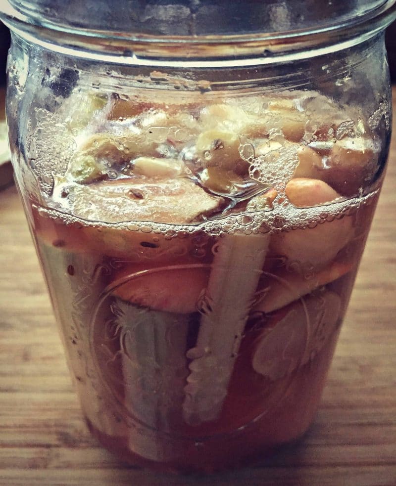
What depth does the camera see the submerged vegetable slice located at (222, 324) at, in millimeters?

240 mm.

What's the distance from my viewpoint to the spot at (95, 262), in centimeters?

23.3 cm.

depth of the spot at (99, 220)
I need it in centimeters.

22.7 cm.

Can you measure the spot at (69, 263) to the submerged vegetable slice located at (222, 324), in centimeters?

4.6 cm.

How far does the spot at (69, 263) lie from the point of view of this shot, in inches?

9.4 in.

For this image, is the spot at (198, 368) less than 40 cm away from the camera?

Yep.

